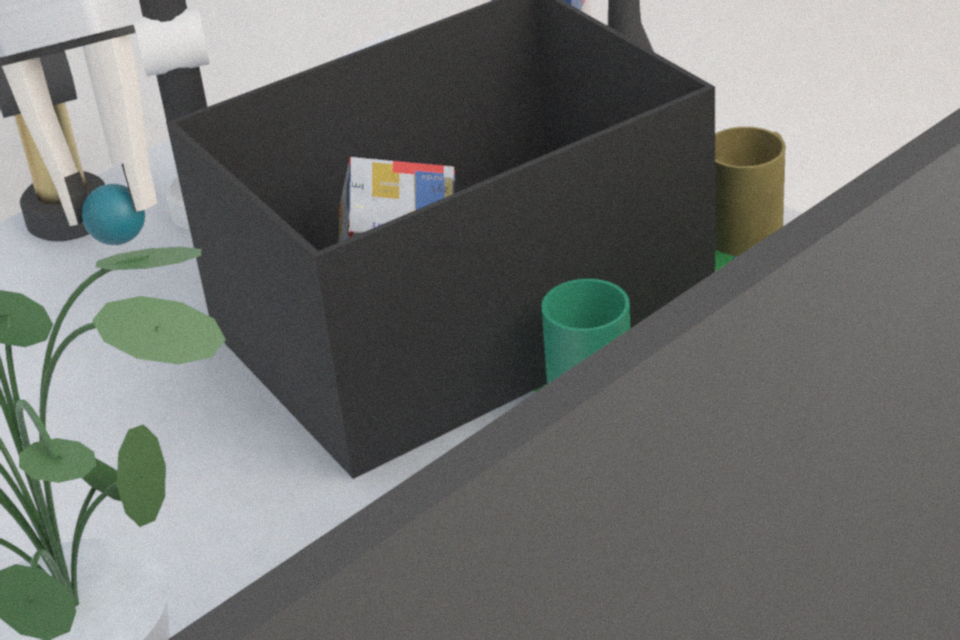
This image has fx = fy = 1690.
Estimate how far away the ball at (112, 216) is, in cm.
114.5
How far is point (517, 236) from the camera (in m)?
1.346
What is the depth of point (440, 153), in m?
1.599
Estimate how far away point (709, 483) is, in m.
0.805
